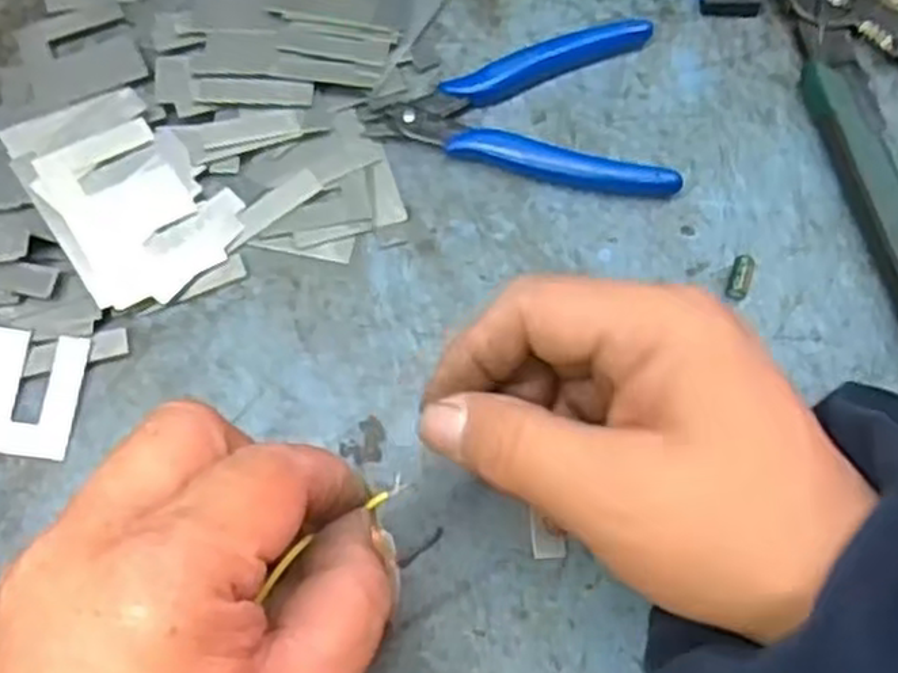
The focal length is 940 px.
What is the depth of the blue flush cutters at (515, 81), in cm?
38.4
